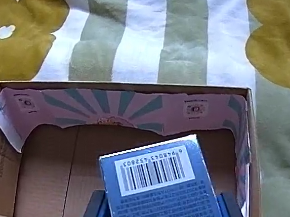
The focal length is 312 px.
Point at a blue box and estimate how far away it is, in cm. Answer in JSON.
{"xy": [161, 197], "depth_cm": 10.5}
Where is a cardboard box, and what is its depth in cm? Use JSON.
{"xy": [39, 187], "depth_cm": 39.8}
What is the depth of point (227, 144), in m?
0.407
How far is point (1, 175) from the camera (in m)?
0.363
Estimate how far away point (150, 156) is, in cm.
11.1
